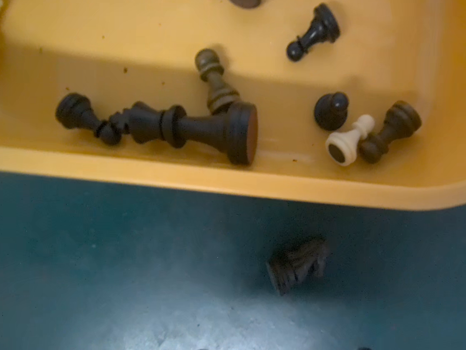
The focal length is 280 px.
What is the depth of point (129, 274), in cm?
14.3
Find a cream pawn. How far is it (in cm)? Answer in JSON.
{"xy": [348, 140], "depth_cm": 12.9}
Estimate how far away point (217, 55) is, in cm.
13.2
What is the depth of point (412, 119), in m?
0.127
